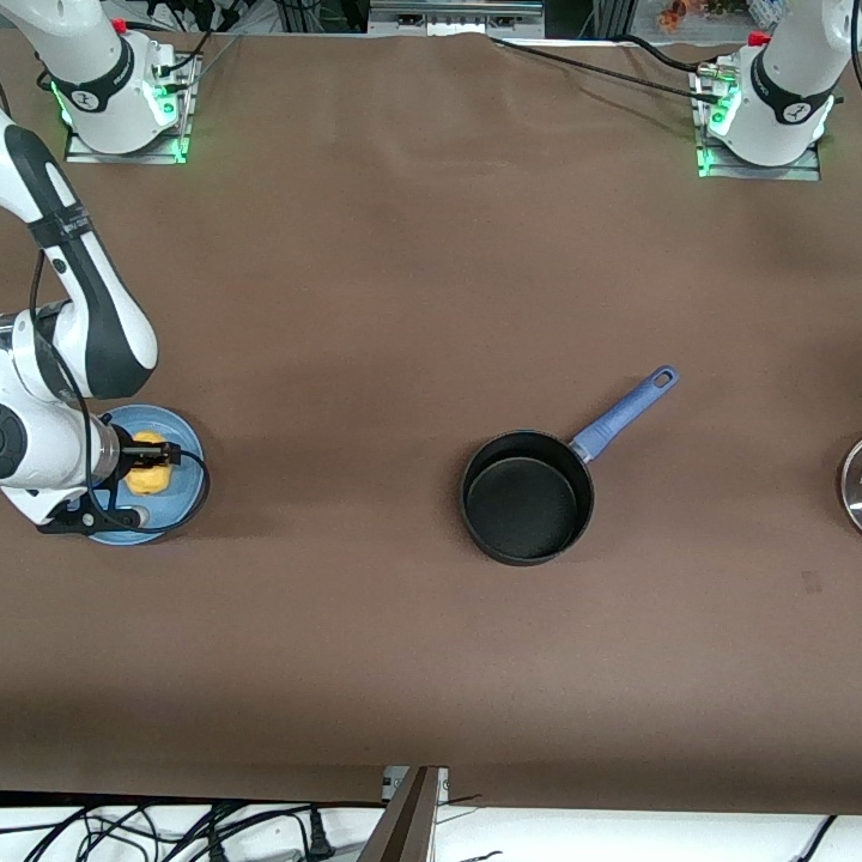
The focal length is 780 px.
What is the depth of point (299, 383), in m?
1.134
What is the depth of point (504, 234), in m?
1.208
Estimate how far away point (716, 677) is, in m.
1.003
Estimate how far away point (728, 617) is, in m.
1.026
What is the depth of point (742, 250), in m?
1.201
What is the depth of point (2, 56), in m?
1.324
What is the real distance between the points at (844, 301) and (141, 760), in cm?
117.0
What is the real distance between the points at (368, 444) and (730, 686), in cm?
57.4
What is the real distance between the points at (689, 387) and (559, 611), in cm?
37.6
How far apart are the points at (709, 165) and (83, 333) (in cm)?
98.9
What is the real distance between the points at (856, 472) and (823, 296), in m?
0.280
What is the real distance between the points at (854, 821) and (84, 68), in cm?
142.3
